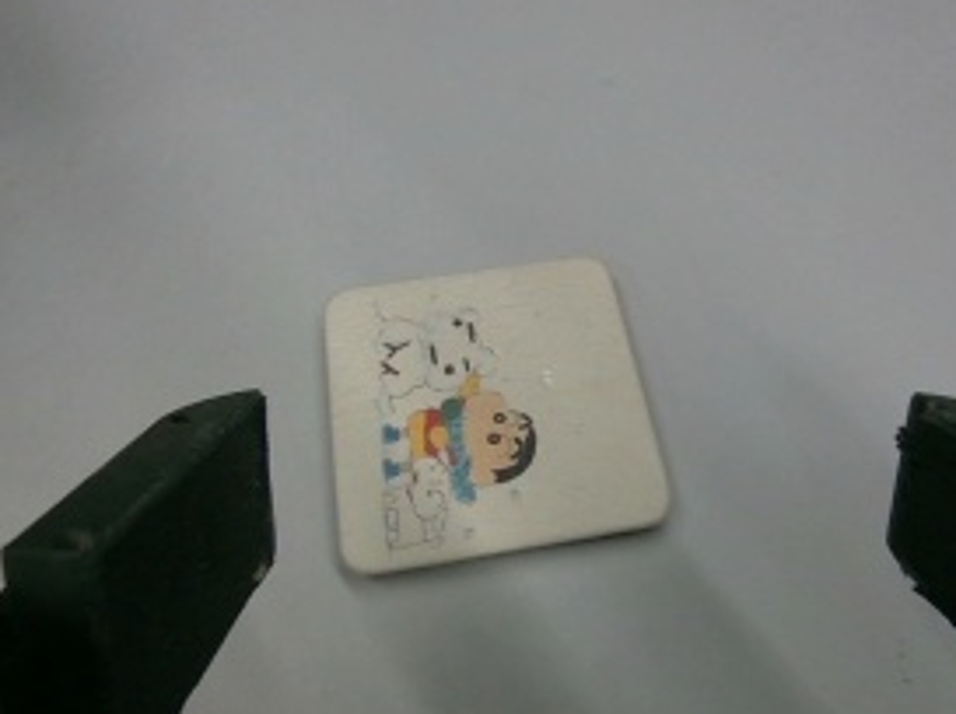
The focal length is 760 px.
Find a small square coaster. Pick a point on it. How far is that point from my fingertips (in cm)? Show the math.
Where the fingertips would meet: pixel (573, 439), depth: about 11.2 cm
Small square coaster: pixel (495, 446), depth: about 13.5 cm
Forward = object depth - fingertip depth = 13.5 - 11.2 = 2.3 cm
Right of the fingertips: about -1.2 cm
Down from the fingertips: about 0.3 cm
Distance = sqrt(forward^2 + right^2 + down^2) = sqrt(2.3^2 + (-1.2)^2 + 0.3^2) = 2.6 cm
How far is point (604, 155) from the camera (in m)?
0.17
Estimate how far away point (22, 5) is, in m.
0.20
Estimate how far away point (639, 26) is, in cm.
19.1
